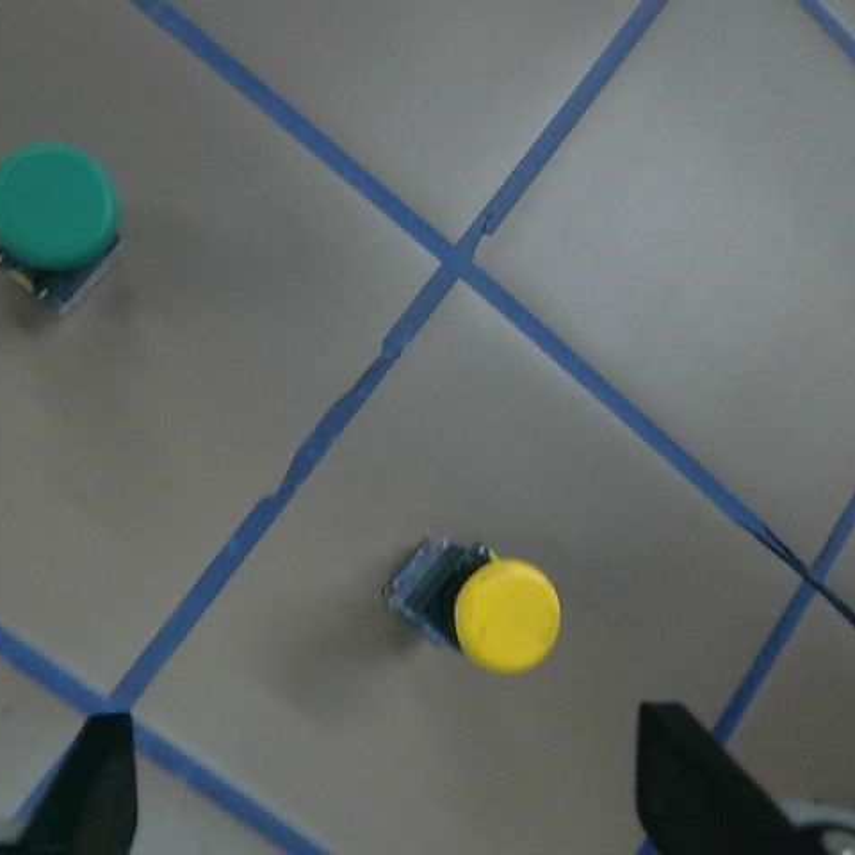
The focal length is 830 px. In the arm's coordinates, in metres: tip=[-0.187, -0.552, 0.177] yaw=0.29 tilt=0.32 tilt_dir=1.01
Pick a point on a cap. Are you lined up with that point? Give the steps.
Cap: pixel (52, 200)
Where the gripper would land: (242, 615)
Error right in the image ≈ -0.068 m
Error up in the image ≈ 0.134 m
Image right, in the arm's axes = (cos(yaw), sin(yaw)) = (cos(0.29), sin(0.29)) = (0.958, 0.286)
Image up, in the arm's axes = (-sin(yaw), cos(yaw)) = (-0.286, 0.958)
Move = error right × image right + error up × image up = -0.068 × (0.958, 0.286) + 0.134 × (-0.286, 0.958) = (-0.103, 0.109) m
Goal = tip + move = (-0.187, -0.552) + (-0.103, 0.109) = (-0.290, -0.443) m
Distance to move = √((-0.103)² + 0.109²) = 0.150 m
Lined up (within 0.02 m)? 0.150 ≥ 0.02, so no
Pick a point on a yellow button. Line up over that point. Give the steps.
Yellow button: pixel (506, 610)
Where the gripper would land: (242, 615)
Error right in the image ≈ 0.076 m
Error up in the image ≈ 0.007 m
Image right, in the arm's axes = (cos(yaw), sin(yaw)) = (cos(0.29), sin(0.29)) = (0.958, 0.286)
Image up, in the arm's axes = (-sin(yaw), cos(yaw)) = (-0.286, 0.958)
Move = error right × image right + error up × image up = 0.076 × (0.958, 0.286) + 0.007 × (-0.286, 0.958) = (0.071, 0.028) m
Goal = tip + move = (-0.187, -0.552) + (0.071, 0.028) = (-0.116, -0.524) m
Distance to move = √(0.071² + 0.028²) = 0.076 m
Already lined up (within 0.02 m)? 0.076 ≥ 0.02, so no
